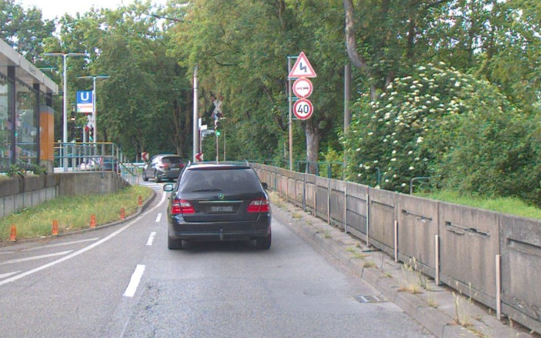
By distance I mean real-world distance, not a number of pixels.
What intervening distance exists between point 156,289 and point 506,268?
4.43m

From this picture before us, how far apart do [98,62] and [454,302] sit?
6076cm

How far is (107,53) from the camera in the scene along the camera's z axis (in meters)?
66.8

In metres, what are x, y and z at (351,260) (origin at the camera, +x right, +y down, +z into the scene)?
(1.17, 1.26, 13.30)

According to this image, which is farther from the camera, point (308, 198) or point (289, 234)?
point (308, 198)

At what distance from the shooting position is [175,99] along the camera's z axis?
77.2 meters

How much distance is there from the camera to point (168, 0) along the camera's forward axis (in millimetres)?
76686

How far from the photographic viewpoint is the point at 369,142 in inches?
1087

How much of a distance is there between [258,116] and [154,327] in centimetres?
4882

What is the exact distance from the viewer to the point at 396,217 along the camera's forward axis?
12725 mm

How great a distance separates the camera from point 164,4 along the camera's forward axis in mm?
76869

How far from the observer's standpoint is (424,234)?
36.7 feet

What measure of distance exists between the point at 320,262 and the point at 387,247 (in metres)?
1.01

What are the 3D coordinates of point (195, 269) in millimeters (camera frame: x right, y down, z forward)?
(-1060, 1353, 12800)

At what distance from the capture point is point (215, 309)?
9.43 metres

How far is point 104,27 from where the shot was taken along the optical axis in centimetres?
7207

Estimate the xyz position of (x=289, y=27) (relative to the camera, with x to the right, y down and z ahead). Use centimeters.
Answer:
(94, -657, 4431)

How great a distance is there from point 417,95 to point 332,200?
1036 centimetres

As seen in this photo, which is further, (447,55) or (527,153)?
(447,55)

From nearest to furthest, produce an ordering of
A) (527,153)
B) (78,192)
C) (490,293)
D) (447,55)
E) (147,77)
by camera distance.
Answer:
1. (490,293)
2. (527,153)
3. (78,192)
4. (447,55)
5. (147,77)

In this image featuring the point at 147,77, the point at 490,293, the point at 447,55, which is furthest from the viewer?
the point at 147,77

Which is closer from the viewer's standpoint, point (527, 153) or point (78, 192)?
point (527, 153)

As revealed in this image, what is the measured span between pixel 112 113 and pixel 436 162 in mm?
45952
